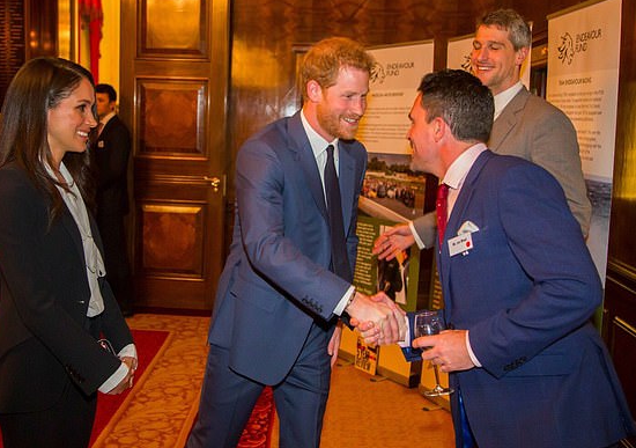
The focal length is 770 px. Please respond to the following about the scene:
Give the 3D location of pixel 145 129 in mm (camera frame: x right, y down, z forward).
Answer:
(-1513, -830, 6732)

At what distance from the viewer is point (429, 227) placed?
11.1ft

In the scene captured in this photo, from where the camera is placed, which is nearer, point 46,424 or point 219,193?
point 46,424

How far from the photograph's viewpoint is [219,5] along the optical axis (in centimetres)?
649

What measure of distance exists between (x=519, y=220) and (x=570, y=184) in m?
1.19

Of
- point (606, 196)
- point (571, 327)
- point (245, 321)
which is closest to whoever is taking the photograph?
point (571, 327)

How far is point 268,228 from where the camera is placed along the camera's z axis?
2.45 m

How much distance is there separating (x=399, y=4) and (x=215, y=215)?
7.79 feet

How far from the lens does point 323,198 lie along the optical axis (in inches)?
105

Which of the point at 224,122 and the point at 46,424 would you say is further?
the point at 224,122

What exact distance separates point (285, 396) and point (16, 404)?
104cm

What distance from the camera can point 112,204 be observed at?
6.35m

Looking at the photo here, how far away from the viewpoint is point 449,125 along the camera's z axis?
6.87 ft

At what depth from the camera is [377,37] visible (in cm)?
646

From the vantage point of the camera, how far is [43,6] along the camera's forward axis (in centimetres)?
885

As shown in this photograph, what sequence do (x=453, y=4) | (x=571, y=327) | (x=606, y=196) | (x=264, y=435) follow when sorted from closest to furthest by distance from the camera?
1. (x=571, y=327)
2. (x=606, y=196)
3. (x=264, y=435)
4. (x=453, y=4)

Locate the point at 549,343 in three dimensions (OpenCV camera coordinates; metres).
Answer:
(0.55, 0.28, 1.84)

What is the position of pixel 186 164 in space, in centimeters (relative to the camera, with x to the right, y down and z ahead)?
(-115, -52, 674)

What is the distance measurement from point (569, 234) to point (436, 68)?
4088 millimetres

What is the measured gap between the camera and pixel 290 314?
261cm

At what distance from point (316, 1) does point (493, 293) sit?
5.02 m

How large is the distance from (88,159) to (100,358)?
26.9 inches

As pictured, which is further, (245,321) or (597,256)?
(597,256)
